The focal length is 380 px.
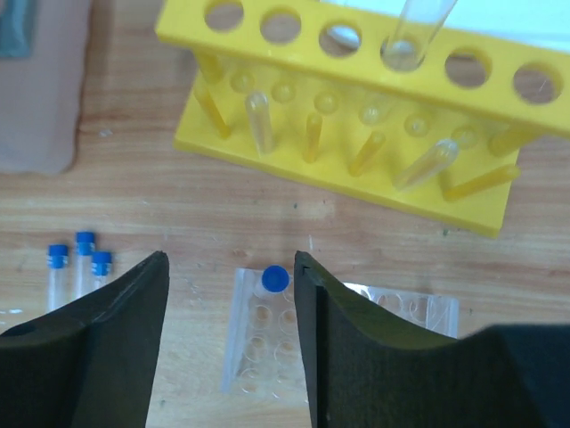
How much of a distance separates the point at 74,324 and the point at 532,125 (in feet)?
0.692

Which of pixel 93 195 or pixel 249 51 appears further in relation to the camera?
pixel 93 195

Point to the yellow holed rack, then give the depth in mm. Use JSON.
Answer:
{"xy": [371, 89], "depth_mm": 203}

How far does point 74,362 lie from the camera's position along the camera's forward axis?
2.56 inches

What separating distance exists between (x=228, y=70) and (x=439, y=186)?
169 mm

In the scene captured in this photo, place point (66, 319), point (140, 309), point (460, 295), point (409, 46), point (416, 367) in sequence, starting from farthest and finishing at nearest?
point (460, 295) → point (409, 46) → point (140, 309) → point (66, 319) → point (416, 367)

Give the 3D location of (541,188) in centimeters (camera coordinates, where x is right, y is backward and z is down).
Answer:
(17.4, -27.7, -1.7)

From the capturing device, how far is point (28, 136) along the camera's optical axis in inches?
8.72

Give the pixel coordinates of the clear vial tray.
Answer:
[256,352]

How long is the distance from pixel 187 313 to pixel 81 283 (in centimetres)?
8.4

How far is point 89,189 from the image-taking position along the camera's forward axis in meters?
0.282

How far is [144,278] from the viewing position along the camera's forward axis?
110mm

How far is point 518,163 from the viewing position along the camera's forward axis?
0.280 metres

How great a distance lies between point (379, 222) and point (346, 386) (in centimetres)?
20.9

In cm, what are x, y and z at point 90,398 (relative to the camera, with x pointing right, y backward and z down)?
(-3.9, -7.2, 3.7)

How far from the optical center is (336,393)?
3.31 inches

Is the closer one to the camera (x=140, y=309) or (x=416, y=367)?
(x=416, y=367)

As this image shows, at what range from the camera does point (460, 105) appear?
195 millimetres

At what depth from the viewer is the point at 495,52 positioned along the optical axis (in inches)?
7.74
